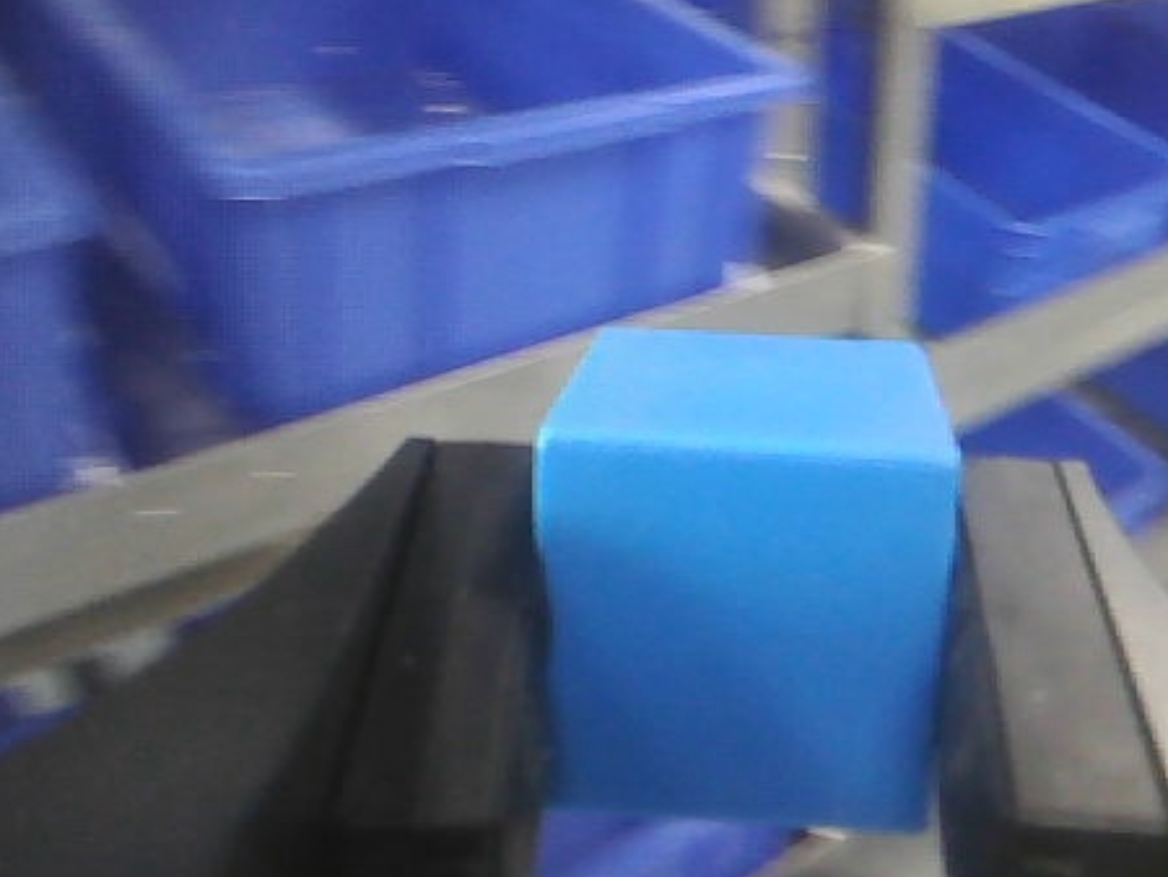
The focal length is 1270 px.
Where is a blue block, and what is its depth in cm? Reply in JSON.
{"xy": [746, 494], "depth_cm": 9.8}
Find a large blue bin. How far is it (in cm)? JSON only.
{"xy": [411, 144], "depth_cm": 63.1}
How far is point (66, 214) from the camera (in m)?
0.53
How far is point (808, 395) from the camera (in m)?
0.11
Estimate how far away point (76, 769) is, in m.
0.07
